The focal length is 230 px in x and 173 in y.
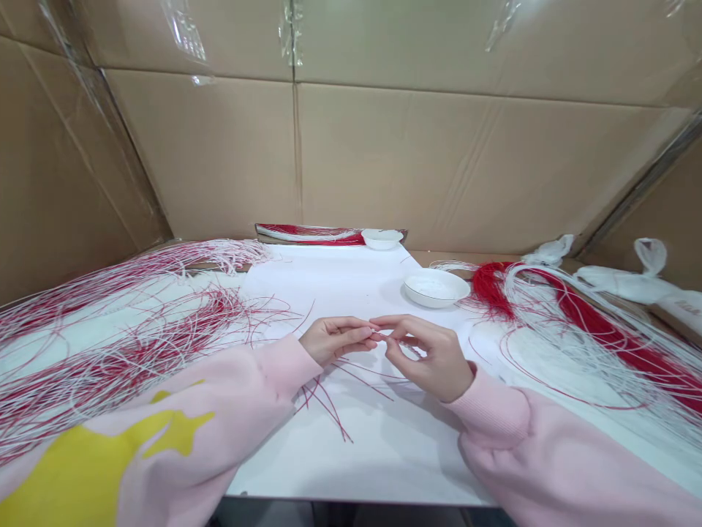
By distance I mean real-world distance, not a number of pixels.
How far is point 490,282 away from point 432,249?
0.213m

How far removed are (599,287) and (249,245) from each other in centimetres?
79.9

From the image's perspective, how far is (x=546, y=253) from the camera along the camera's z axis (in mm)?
639

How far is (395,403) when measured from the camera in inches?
10.06

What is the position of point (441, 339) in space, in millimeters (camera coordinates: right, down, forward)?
(83, 94, 216)

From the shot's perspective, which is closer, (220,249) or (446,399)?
(446,399)

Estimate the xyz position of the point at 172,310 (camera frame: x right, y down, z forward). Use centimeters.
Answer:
(-28.9, 10.0, 36.2)

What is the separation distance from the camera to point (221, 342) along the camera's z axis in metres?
0.310

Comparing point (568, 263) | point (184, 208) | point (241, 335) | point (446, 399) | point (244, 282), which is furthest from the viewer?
point (568, 263)

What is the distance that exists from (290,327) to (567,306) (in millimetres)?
525

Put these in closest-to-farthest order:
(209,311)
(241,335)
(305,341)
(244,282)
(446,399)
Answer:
(446,399)
(305,341)
(241,335)
(209,311)
(244,282)

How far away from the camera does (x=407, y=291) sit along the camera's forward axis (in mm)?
449

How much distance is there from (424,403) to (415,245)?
1.653 feet

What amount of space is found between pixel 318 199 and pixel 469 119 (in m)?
0.374

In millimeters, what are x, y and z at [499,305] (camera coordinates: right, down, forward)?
(279, 104, 444)

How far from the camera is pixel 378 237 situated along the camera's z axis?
0.645 metres

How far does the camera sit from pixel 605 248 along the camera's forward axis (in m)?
0.631

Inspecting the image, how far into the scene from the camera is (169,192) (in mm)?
545

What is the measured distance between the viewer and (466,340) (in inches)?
14.09

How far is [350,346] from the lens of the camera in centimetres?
27.3

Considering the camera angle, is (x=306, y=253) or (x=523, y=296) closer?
(x=523, y=296)

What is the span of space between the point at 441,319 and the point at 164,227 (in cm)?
72.7

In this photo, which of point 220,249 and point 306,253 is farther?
point 306,253
